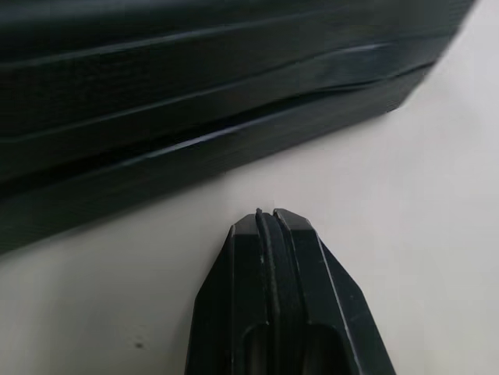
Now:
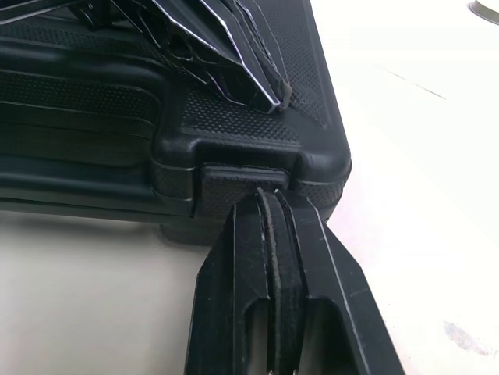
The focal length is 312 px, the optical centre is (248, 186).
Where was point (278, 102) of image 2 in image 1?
moved
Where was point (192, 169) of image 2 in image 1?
moved
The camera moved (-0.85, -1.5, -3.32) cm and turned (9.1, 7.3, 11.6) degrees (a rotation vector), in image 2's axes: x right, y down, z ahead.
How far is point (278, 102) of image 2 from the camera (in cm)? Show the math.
Match in image 1: it moved, so can't triangulate
Estimated depth ≈ 10.4 cm
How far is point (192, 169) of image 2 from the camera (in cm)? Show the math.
Match in image 1: it moved, so can't triangulate
Estimated depth ≈ 9.5 cm
